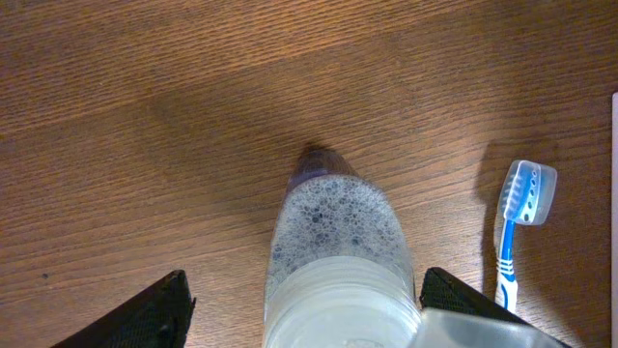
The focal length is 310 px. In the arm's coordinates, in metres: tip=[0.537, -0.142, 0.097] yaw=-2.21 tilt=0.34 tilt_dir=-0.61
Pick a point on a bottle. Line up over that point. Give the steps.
Bottle: at (340, 304)
Spot straight below the gripper: (306, 285)
Offset right in the picture ≈ 0.008 m
Offset up in the picture ≈ 0.004 m
Picture right, in the arm's axes = (cos(yaw), sin(yaw)) = (cos(-2.21), sin(-2.21)) = (-0.597, -0.803)
Picture up, in the arm's axes = (-sin(yaw), cos(yaw)) = (0.803, -0.597)
Move = offset right · picture right + offset up · picture up = 0.008 · (-0.597, -0.803) + 0.004 · (0.803, -0.597) = (-0.002, -0.009) m
Target = tip + move = (0.537, -0.142) + (-0.002, -0.009) = (0.535, -0.151) m
Distance to move = √((-0.002)² + (-0.009)²) = 0.009 m
Lined up before the move (within 0.02 m)? 0.009 < 0.02, so yes
